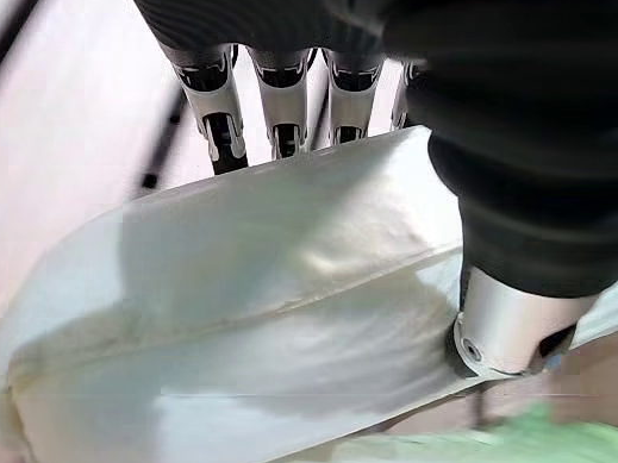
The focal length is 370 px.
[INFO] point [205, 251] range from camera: 0.110 m.
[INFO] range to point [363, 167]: 0.116 m.
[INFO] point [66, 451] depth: 0.097 m.
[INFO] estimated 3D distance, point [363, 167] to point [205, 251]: 0.054 m.
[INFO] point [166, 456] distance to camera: 0.100 m.
